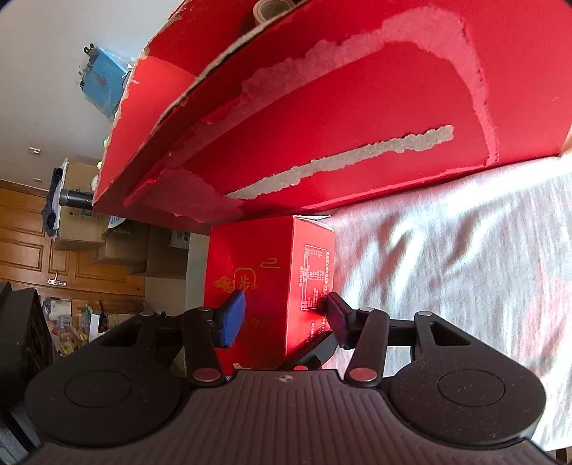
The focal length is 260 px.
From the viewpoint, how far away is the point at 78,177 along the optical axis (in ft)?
2.981

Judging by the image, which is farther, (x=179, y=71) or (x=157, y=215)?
(x=179, y=71)

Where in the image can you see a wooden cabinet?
[25,243]

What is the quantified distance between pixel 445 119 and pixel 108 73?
3.094ft

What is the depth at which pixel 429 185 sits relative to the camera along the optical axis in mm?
150

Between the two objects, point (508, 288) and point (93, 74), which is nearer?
point (508, 288)

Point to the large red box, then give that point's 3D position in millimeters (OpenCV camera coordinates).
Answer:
(358, 107), at (26, -46, 89)

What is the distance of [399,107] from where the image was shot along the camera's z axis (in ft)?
0.282

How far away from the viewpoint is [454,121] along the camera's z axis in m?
0.090

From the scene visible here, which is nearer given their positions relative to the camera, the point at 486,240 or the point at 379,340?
the point at 379,340

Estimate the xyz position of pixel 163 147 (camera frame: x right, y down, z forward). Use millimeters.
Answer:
(-56, -38, 108)

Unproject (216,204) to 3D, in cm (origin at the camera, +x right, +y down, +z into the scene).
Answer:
(-4.9, -1.9, 18.2)

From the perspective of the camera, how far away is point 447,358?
0.182 feet

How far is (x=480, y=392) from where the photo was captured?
0.134ft

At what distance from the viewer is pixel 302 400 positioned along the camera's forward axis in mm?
49

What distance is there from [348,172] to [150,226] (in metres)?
1.280

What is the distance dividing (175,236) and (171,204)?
4.043 feet

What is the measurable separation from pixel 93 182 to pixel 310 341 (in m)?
1.130

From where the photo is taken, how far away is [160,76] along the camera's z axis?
261mm
